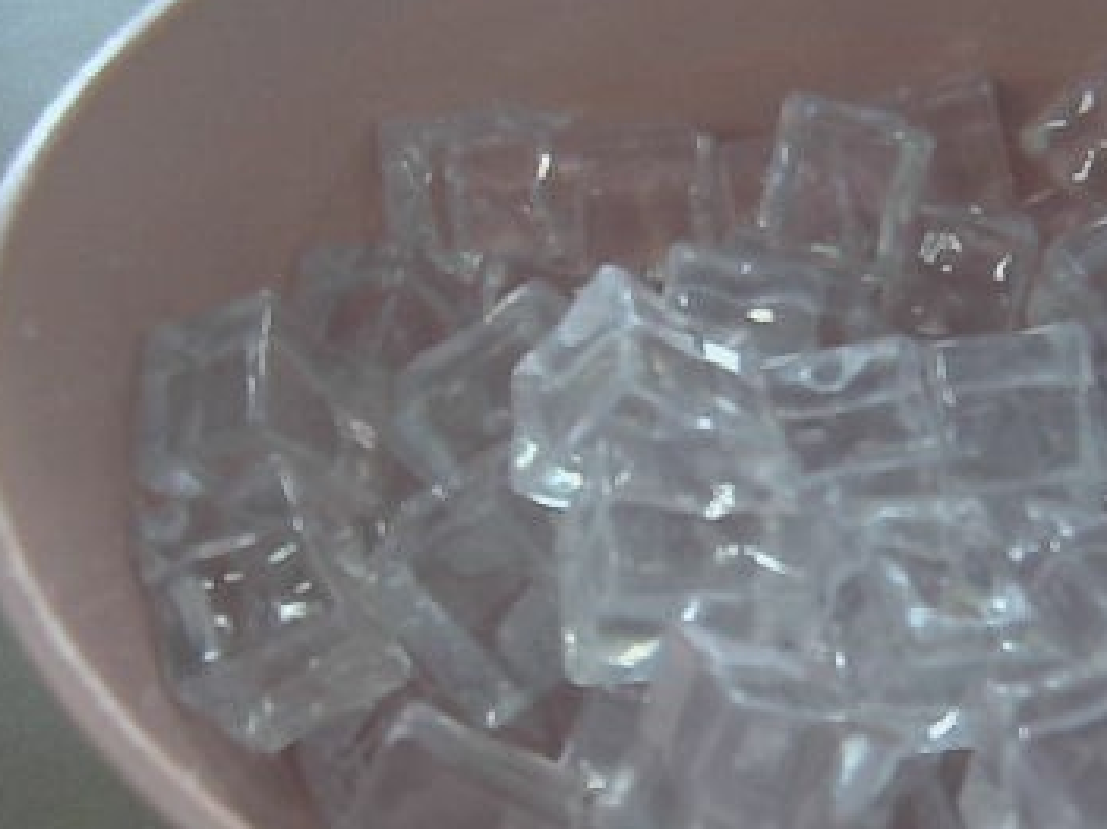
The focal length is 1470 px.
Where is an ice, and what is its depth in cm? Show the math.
Position in the image: (843, 181)
Edges: (827, 258), (861, 107)
Span in the image = sqrt((861 - 827)^2 + (258 - 107)^2) = 155 px
Real span ≈ 2.4 cm
Depth = focal length * real span / span in the image = 1470 * 2.4 / 155 = 22.8 cm
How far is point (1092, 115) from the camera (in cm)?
23.4
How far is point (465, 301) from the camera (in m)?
0.22
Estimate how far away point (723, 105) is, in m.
0.24
